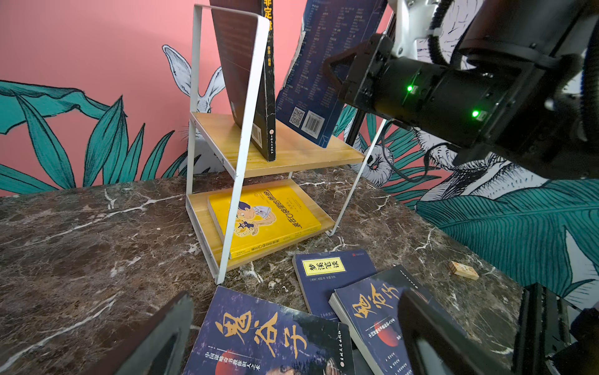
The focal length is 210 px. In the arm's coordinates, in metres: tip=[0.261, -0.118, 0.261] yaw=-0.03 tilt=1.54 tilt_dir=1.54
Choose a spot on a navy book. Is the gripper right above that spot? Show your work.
Navy book: at (256, 336)
Where the gripper would land: below the image
Gap right in the image ~ 0.004 m
Gap up in the image ~ 0.099 m
Image right, in the arm's axes = (cos(yaw), sin(yaw)) = (cos(-0.03), sin(-0.03)) = (1.000, -0.030)
Image up, in the arm's axes = (-sin(yaw), cos(yaw)) = (0.030, 1.000)
Move = gap right * image right + gap up * image up = 0.004 * (1.000, -0.030) + 0.099 * (0.030, 1.000) = (0.007, 0.099) m
Goal = tip + move = (0.261, -0.118) + (0.007, 0.099) = (0.268, -0.019) m
Distance to move = sqrt(0.007**2 + 0.099**2) = 0.099 m
Lined up (within 0.02 m)? 0.099 >= 0.02, so no
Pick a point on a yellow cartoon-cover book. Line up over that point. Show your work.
Yellow cartoon-cover book: at (275, 217)
Where the gripper would land: below the image
Gap right in the image ~ 0.010 m
Gap up in the image ~ 0.303 m
Image right, in the arm's axes = (cos(yaw), sin(yaw)) = (cos(-0.03), sin(-0.03)) = (1.000, -0.030)
Image up, in the arm's axes = (-sin(yaw), cos(yaw)) = (0.030, 1.000)
Move = gap right * image right + gap up * image up = 0.010 * (1.000, -0.030) + 0.303 * (0.030, 1.000) = (0.019, 0.303) m
Goal = tip + move = (0.261, -0.118) + (0.019, 0.303) = (0.280, 0.185) m
Distance to move = sqrt(0.019**2 + 0.303**2) = 0.304 m
Lined up already (within 0.02 m)? 0.304 >= 0.02, so no
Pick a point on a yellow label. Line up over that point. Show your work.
Yellow label: at (329, 264)
Where the gripper would land: below the image
Gap right in the image ~ 0.138 m
Gap up in the image ~ 0.250 m
Image right, in the arm's axes = (cos(yaw), sin(yaw)) = (cos(-0.03), sin(-0.03)) = (1.000, -0.030)
Image up, in the arm's axes = (-sin(yaw), cos(yaw)) = (0.030, 1.000)
Move = gap right * image right + gap up * image up = 0.138 * (1.000, -0.030) + 0.250 * (0.030, 1.000) = (0.146, 0.246) m
Goal = tip + move = (0.261, -0.118) + (0.146, 0.246) = (0.407, 0.128) m
Distance to move = sqrt(0.146**2 + 0.246**2) = 0.286 m
Lined up already (within 0.02 m)? 0.286 >= 0.02, so no
